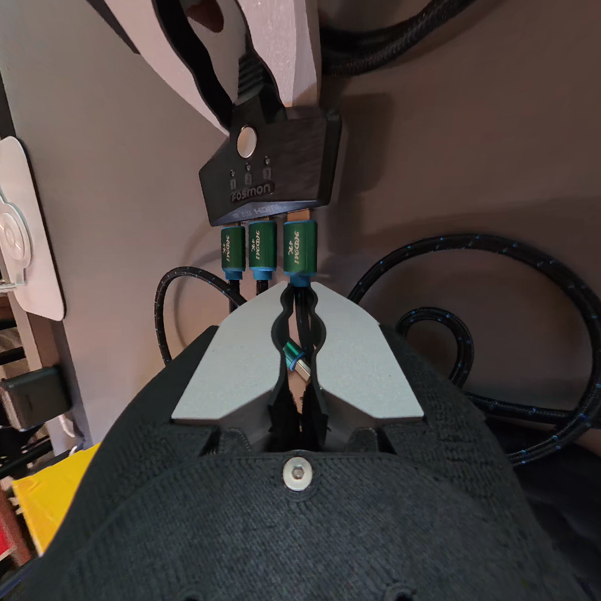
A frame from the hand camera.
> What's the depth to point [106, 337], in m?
0.305 m.
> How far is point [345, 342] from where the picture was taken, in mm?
86 mm.
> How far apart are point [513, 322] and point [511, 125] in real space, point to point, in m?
0.084 m.
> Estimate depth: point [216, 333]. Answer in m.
0.091 m.
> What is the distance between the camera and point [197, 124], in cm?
17.6 cm.
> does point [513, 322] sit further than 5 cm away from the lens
Yes.
